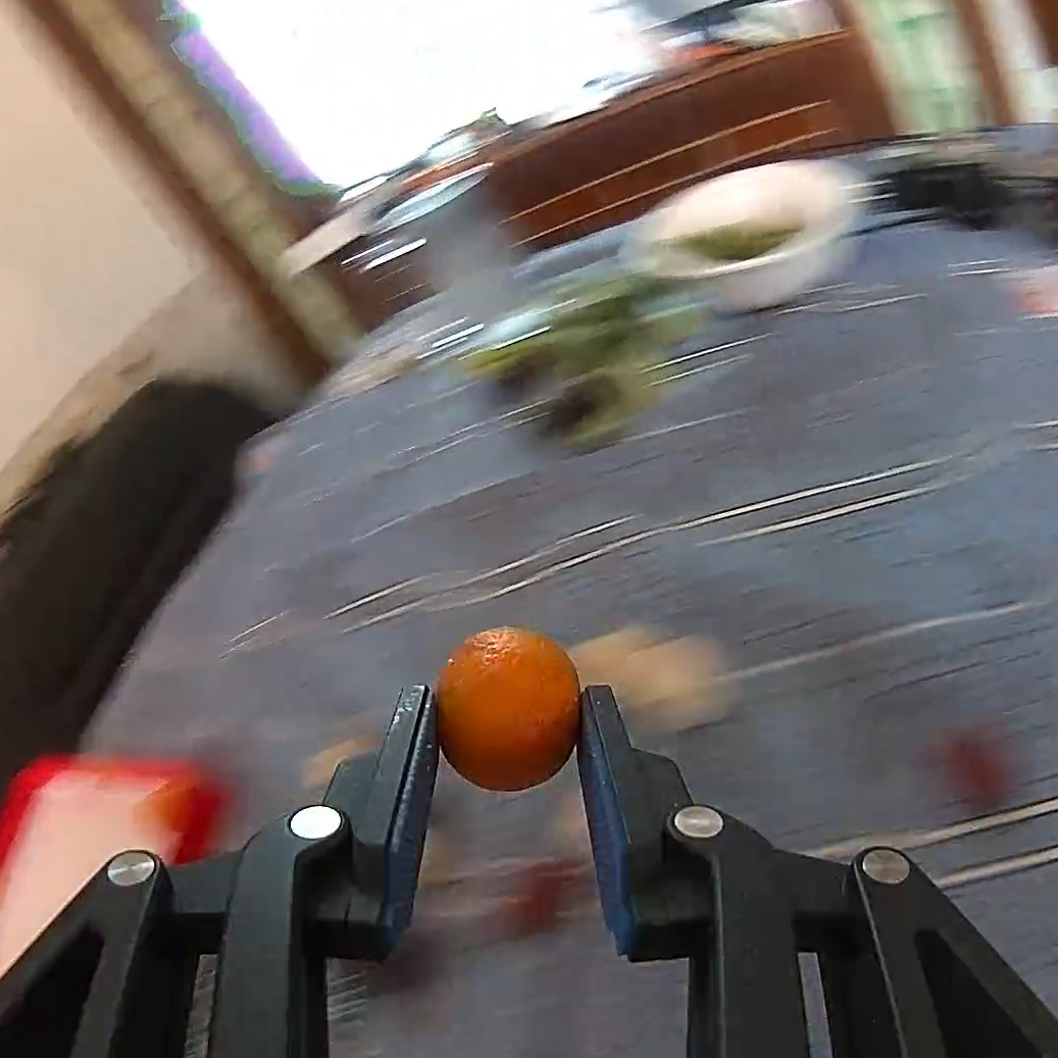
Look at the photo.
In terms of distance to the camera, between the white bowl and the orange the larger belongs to the white bowl.
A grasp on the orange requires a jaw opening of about 2.4 cm.
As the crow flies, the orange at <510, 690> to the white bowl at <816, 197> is 39.8 cm.
